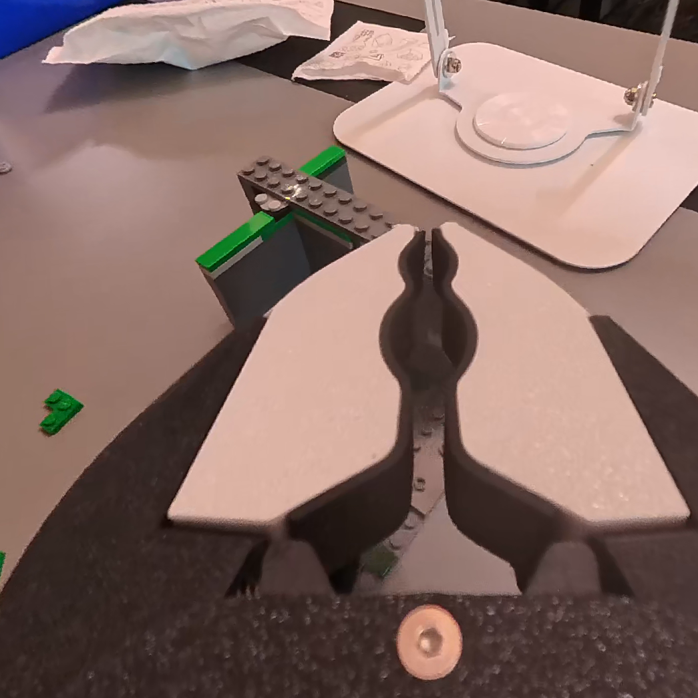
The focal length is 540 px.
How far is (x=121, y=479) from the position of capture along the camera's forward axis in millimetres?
77

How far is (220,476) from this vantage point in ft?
0.247

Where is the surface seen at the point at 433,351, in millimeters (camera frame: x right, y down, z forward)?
(37, -1, 222)

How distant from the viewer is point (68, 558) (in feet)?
0.229

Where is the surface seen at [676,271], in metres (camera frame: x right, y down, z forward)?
(0.166, -0.040, 0.247)

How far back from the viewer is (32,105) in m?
0.453

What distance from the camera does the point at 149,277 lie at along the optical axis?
314 millimetres

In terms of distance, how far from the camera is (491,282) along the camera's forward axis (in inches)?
3.97

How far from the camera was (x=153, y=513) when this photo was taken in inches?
2.86

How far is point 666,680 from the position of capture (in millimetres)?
49

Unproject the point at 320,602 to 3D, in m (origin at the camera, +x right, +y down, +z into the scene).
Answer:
(-0.002, 0.024, 0.058)

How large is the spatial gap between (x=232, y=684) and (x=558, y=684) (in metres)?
0.028

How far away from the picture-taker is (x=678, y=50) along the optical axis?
35.3 cm
